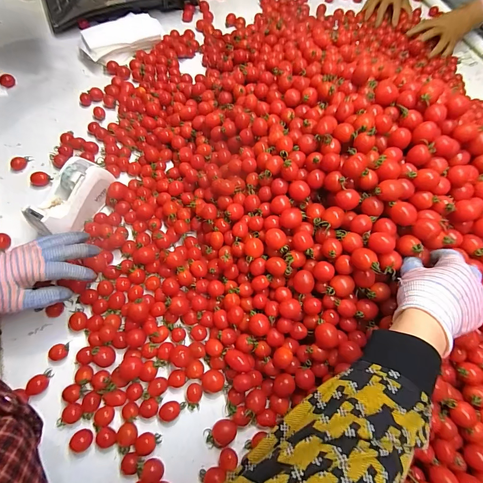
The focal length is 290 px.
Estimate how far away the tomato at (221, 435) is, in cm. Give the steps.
Opposite edges: (207, 433), (236, 433)
Physical size ≈ 3.7 cm
Apparent size = 236 - 207 = 29 px
Depth = focal length · physical size / apparent size = 290 · 3.7 / 29 = 37.0 cm
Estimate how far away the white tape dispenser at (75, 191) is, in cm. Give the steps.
Opposite edges: (100, 167), (39, 235)
Physical size ≈ 14.6 cm
Apparent size = √((100 - 39)² + (235 - 167)²) = 91 px
Depth = focal length · physical size / apparent size = 290 · 14.6 / 91 = 46.5 cm
